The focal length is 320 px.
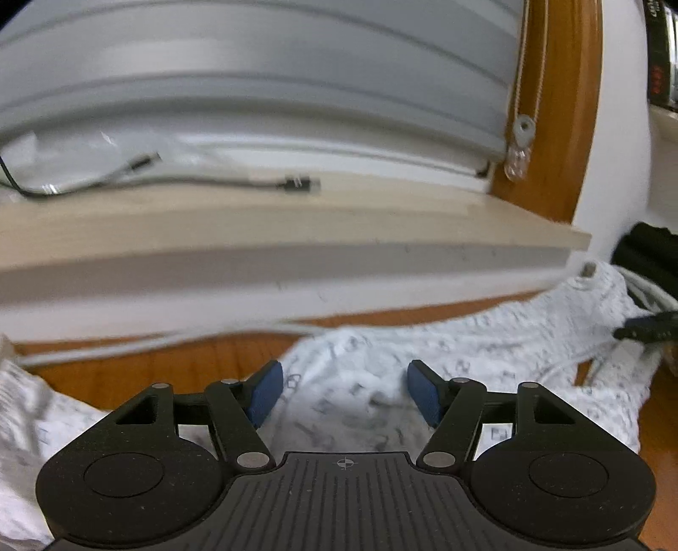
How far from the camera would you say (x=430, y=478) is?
5.2 centimetres

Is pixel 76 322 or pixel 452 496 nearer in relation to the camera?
pixel 452 496

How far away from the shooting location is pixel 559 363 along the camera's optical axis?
254 mm

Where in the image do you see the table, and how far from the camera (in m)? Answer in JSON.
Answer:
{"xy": [148, 368], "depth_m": 0.194}

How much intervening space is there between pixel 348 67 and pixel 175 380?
310 mm

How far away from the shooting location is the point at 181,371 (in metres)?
0.20

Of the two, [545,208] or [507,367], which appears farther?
[545,208]

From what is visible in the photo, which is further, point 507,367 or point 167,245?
point 507,367

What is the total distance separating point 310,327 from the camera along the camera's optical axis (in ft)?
0.84

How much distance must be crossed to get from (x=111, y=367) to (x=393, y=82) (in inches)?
14.43

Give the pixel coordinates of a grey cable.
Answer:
[169, 180]

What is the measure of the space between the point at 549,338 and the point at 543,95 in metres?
0.31

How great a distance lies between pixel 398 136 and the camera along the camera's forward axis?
12.91 inches

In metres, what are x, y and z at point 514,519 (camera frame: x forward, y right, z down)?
(0.037, 0.029, 0.040)

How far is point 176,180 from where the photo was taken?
8.11 inches

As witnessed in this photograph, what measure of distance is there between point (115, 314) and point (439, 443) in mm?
252

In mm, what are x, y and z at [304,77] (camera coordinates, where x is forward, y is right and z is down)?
(246, -37, -194)

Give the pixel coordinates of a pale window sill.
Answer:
[296, 229]

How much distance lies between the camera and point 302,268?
26.3cm

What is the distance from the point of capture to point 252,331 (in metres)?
0.25
